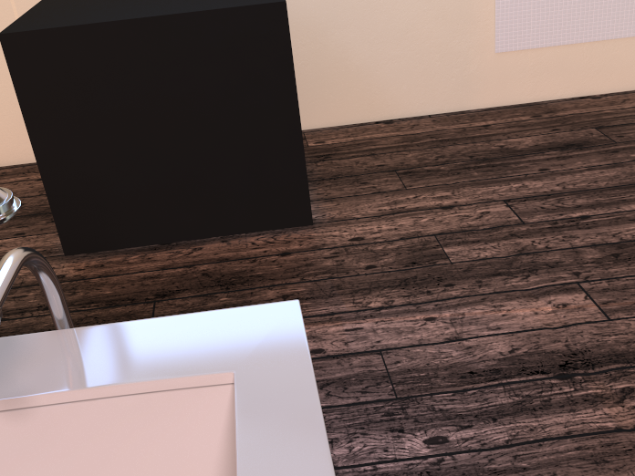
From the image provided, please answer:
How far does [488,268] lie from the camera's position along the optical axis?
7.98ft

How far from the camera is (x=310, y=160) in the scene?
11.2ft

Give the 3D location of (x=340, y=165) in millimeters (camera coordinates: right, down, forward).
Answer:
(96, -300, 3342)

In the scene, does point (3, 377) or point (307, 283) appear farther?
point (307, 283)

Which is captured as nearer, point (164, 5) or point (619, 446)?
point (619, 446)

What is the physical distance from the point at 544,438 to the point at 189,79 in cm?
150

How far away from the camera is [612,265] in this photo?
238 centimetres

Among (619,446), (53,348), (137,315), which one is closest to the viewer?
(53,348)

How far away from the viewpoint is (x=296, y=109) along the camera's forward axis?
8.58 ft

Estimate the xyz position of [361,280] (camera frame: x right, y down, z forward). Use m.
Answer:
(0.13, 0.13, 2.43)

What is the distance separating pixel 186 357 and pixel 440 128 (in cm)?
290

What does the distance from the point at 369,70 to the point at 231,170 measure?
1285mm

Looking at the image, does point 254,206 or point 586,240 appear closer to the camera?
point 586,240

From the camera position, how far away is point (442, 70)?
3.77 metres

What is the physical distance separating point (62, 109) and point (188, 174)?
17.7 inches

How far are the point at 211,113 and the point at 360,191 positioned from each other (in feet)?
2.41

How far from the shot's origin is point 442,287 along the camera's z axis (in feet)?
7.73

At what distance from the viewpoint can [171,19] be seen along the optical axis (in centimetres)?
244

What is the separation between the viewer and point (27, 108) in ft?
8.22

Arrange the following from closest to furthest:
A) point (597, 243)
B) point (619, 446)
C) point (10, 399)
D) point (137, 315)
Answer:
point (10, 399) < point (619, 446) < point (137, 315) < point (597, 243)

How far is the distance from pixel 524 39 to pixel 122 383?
10.7 feet

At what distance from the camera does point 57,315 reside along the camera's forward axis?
101cm

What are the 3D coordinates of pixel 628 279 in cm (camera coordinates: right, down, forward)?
(88, 12, 231)
